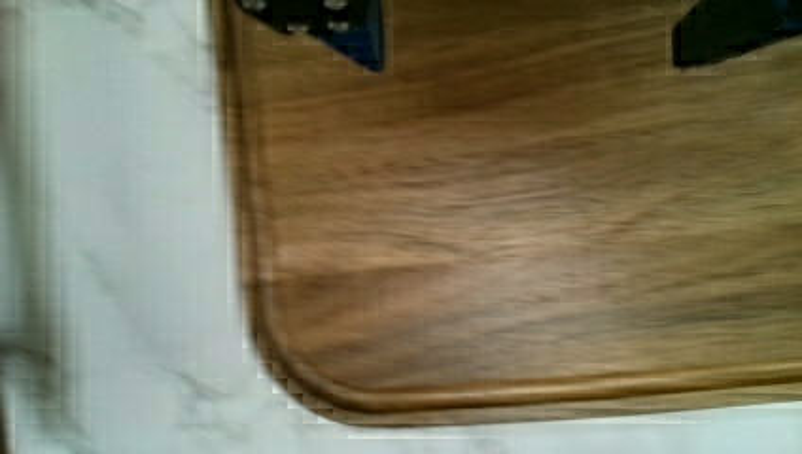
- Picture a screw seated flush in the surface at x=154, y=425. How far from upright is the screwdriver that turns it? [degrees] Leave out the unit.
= 0
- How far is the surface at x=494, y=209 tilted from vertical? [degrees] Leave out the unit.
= 89
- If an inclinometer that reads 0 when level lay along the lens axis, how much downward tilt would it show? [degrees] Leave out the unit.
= 82
